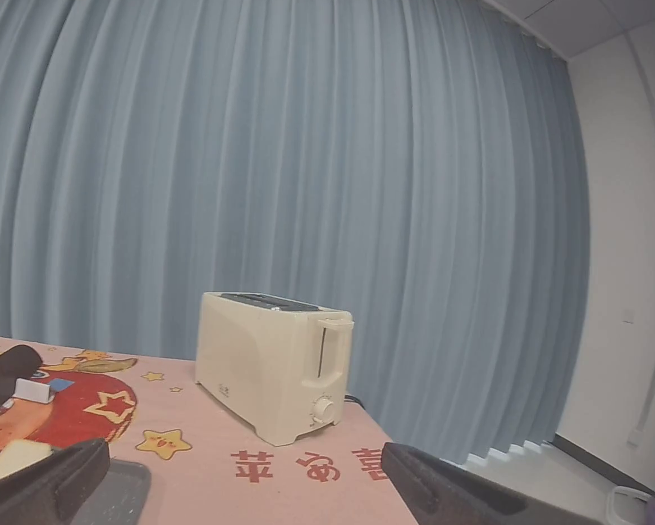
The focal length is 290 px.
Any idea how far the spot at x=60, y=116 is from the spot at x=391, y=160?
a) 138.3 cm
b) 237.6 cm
a
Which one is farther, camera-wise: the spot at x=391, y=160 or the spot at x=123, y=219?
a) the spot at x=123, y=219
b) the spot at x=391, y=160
b
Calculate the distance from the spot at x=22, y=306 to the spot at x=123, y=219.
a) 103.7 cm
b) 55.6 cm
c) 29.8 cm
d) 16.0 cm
b
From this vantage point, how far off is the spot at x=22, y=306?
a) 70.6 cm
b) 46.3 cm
a
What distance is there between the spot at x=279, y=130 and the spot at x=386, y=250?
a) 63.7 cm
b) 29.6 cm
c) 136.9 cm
a
